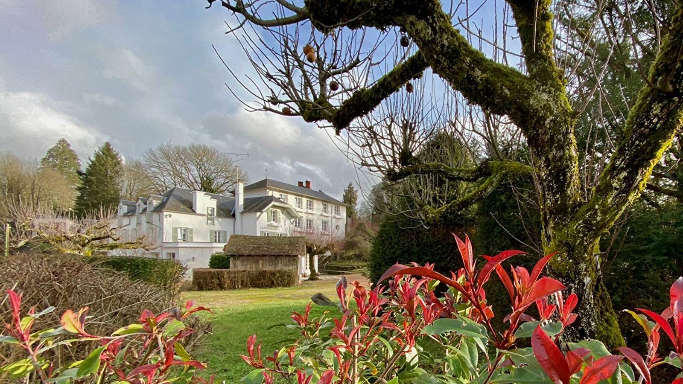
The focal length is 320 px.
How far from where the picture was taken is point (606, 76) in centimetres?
433

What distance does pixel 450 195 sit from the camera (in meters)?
6.27

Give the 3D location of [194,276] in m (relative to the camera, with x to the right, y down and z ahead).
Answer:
(-7.51, 4.33, 16.41)

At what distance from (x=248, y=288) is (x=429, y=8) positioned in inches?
665

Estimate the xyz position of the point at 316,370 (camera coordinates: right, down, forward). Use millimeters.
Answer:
(-95, 689, 1241)

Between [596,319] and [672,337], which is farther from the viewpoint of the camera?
[596,319]

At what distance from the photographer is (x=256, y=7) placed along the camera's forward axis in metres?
2.99

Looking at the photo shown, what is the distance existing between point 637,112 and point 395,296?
183cm

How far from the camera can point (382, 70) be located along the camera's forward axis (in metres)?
4.18

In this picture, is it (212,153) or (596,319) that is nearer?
(596,319)

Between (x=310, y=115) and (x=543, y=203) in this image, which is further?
(x=310, y=115)

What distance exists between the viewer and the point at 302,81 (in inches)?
140

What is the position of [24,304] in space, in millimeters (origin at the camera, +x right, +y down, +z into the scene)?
(-3086, 1097, 3133)

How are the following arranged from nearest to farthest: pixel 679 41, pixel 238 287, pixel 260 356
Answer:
pixel 260 356
pixel 679 41
pixel 238 287

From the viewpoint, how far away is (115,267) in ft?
33.0

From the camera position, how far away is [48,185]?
24.2 meters

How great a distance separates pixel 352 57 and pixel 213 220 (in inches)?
1012

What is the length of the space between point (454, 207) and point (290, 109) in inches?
93.1

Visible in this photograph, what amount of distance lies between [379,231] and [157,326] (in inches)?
266

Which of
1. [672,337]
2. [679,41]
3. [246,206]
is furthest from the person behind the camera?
[246,206]

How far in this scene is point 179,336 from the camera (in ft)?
3.87

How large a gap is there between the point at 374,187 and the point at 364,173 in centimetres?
56

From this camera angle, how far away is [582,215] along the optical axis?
6.46 ft
